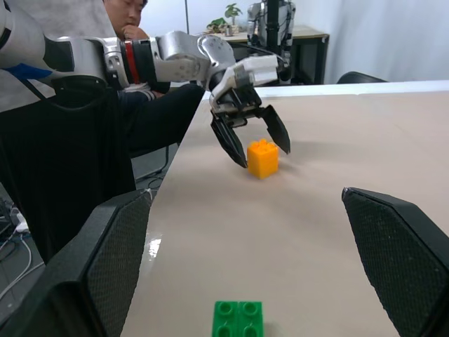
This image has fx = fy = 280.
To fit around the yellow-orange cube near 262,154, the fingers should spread 0.038 m.
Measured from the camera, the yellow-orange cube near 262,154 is 0.342 m away.
